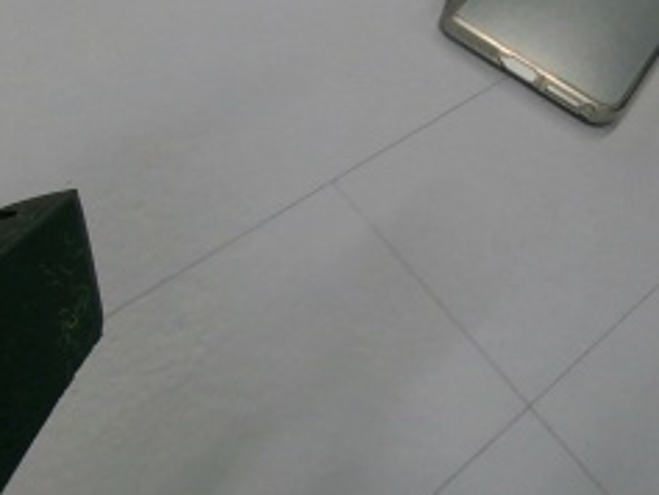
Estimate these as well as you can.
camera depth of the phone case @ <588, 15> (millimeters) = 248
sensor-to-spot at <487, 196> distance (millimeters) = 202
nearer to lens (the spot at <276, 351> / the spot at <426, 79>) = spot at <276, 351>
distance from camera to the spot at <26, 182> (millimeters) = 187
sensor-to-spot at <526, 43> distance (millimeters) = 237
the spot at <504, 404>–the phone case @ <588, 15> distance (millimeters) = 172
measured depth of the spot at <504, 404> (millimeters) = 170
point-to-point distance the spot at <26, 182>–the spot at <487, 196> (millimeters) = 146
